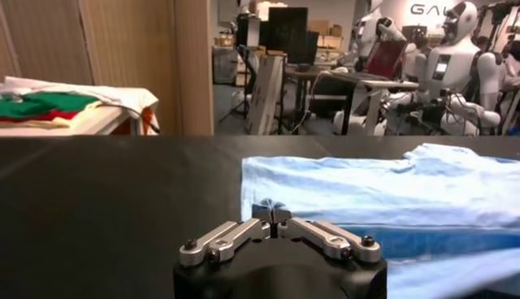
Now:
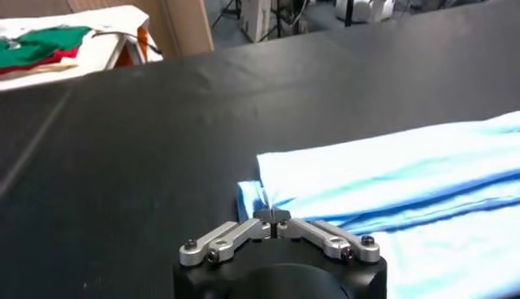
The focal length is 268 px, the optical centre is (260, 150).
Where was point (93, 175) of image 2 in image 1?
[14, 241]
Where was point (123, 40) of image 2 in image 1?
[126, 114]
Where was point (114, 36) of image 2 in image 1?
[118, 109]
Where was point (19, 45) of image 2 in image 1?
[20, 100]
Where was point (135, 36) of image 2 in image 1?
[138, 113]
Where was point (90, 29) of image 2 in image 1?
[97, 99]
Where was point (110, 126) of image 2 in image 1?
[68, 188]
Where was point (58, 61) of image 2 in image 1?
[51, 119]
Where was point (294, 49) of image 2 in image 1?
[283, 145]
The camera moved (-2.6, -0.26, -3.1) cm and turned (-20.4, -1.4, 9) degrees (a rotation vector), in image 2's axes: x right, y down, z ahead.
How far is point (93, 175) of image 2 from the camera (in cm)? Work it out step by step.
In image 1: (14, 241)
Lens distortion: small
Without the rotation = (14, 241) rotated by (20.4, 1.4, -9) degrees = (52, 175)
Parallax in x = 52 - 93 = -41 px
Pixels from centre = 52 - 260 = -208 px
Depth = (focal length × move right - pixels from centre × move ahead) / parallax = (268 × (-2.6) - (-208) × (-3.1)) / (-41) = (-696.8 - 644.8) / (-41) = -1341.6 / (-41) = 32.7 cm
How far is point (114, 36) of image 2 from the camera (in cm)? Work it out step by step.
In image 1: (118, 109)
Lens distortion: small
Without the rotation = (118, 109) rotated by (20.4, 1.4, -9) degrees = (98, 29)
Parallax in x = 98 - 114 = -16 px
Pixels from centre = 98 - 260 = -162 px
Depth = (focal length × move right - pixels from centre × move ahead) / parallax = (268 × (-2.6) - (-162) × (-3.1)) / (-16) = (-696.8 - 502.2) / (-16) = -1199 / (-16) = 74.9 cm
